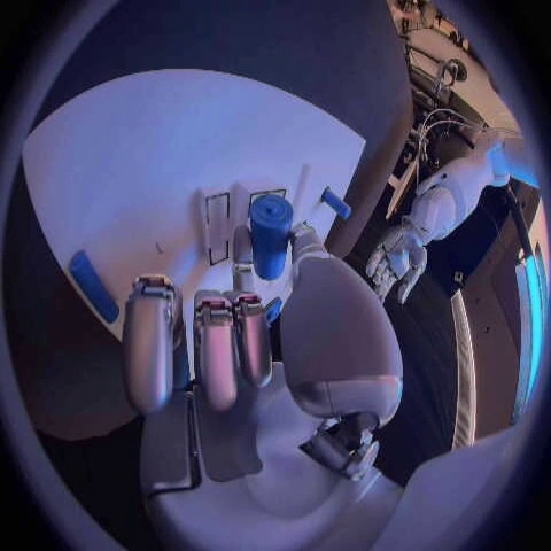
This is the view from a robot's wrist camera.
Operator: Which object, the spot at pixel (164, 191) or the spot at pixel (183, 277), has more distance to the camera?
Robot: The spot at pixel (183, 277).
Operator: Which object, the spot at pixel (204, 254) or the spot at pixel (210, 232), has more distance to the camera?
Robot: The spot at pixel (204, 254).
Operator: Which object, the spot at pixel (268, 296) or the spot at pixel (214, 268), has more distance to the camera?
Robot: The spot at pixel (268, 296).
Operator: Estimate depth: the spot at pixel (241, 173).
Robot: 4.7 inches.
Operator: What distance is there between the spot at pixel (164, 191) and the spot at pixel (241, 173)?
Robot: 2.4 inches.
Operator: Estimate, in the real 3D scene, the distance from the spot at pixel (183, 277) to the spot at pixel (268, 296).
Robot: 7.3 inches.
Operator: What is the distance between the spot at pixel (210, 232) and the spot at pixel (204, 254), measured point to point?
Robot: 1.1 inches.
